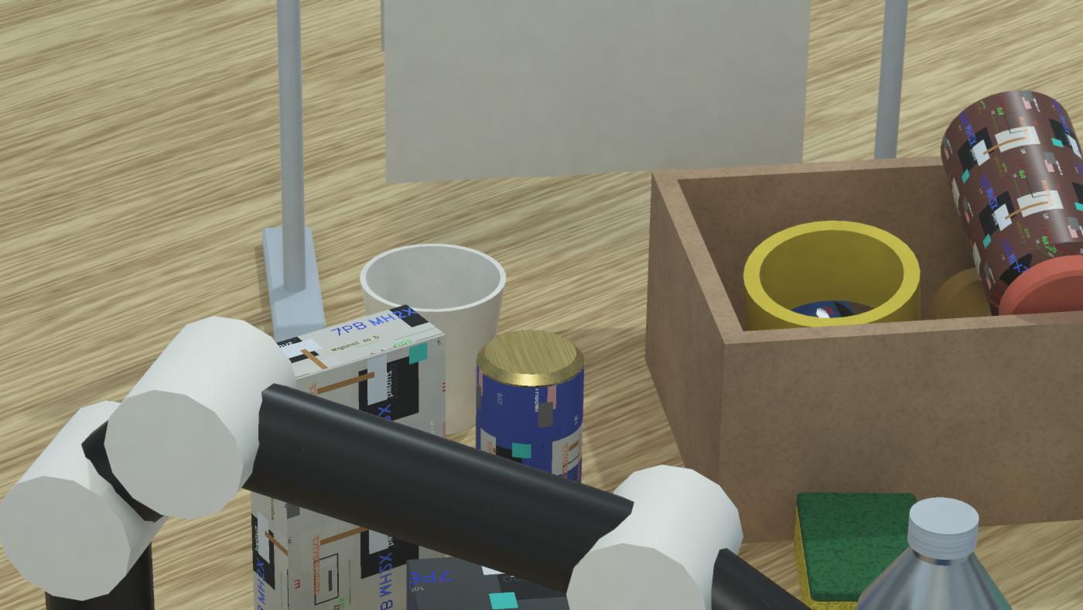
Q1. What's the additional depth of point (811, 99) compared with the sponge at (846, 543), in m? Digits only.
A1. 0.55

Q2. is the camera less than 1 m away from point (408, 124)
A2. no

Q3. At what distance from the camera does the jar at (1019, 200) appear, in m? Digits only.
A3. 1.68

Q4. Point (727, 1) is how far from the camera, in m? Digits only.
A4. 1.83

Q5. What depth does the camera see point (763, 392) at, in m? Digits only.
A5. 1.63

